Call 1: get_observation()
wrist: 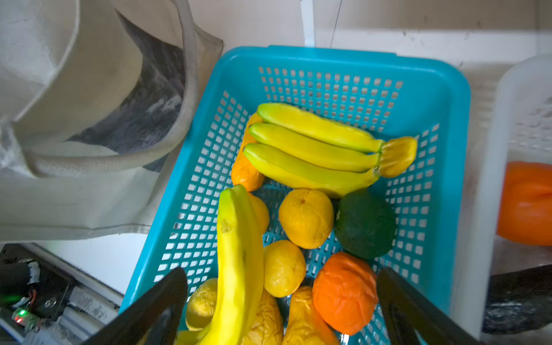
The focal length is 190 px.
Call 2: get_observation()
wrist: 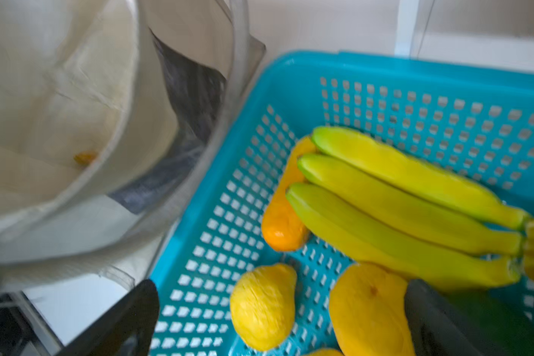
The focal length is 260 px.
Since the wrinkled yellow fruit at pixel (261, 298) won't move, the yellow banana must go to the left in the image to meet it.
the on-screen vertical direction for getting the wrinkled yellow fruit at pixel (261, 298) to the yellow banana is up
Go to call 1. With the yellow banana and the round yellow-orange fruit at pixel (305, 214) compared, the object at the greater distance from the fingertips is the yellow banana.
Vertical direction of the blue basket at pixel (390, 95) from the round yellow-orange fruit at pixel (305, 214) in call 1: up
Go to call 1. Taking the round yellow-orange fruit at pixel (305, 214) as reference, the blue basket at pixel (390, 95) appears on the right side in the photo.
